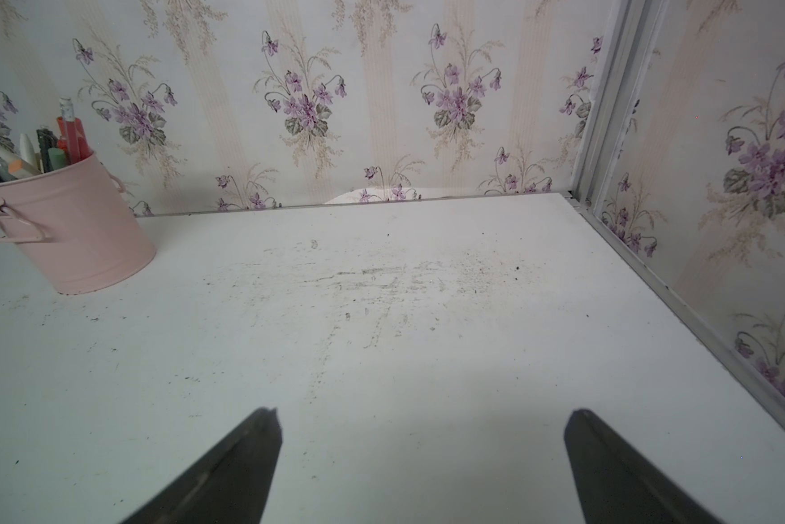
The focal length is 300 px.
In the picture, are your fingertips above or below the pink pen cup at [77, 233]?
In the picture, the fingertips are below the pink pen cup at [77, 233].
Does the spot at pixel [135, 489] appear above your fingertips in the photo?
No.
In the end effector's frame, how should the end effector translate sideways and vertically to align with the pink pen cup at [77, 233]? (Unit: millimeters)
The gripper should go 333 millimeters left and 27 millimeters down.
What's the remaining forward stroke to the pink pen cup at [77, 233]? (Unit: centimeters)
About 20.8 centimeters, forward only.
